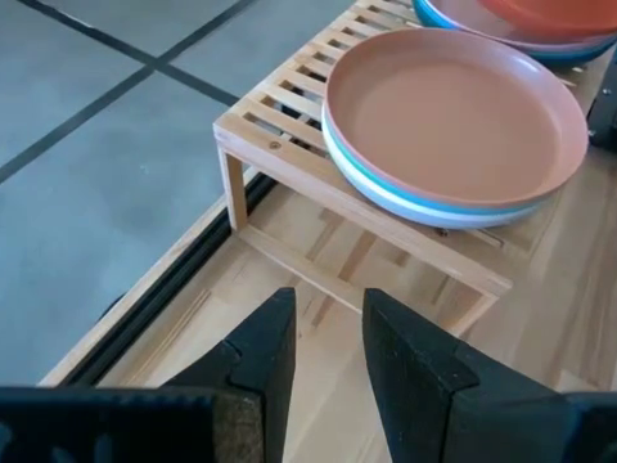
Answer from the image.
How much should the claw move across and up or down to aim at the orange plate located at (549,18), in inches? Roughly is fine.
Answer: right by 8 inches, up by 4 inches
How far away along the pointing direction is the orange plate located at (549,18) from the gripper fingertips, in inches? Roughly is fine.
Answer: about 11 inches
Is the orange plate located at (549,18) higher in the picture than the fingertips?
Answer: yes
